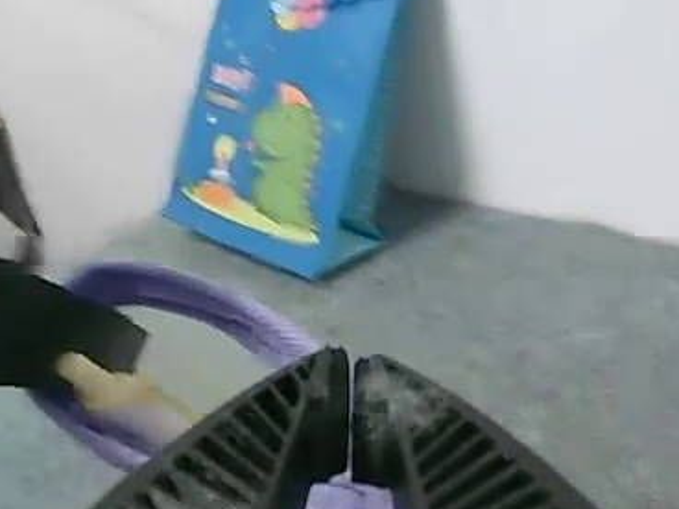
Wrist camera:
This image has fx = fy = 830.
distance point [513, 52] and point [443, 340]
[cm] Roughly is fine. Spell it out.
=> twenty-one centimetres
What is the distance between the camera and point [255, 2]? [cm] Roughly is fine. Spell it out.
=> sixty-four centimetres
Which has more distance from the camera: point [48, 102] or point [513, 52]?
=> point [48, 102]
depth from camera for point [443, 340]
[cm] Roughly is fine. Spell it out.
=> forty-nine centimetres
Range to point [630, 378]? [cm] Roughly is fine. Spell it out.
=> forty-three centimetres
